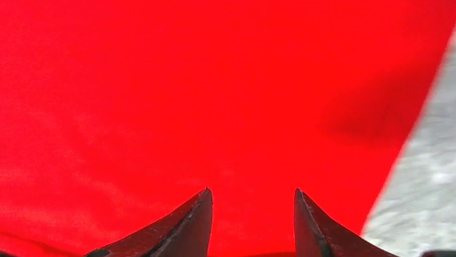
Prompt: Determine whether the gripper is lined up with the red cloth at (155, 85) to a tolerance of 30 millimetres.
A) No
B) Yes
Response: A

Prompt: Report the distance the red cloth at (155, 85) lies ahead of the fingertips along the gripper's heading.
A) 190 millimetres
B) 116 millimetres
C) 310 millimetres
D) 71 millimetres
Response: D

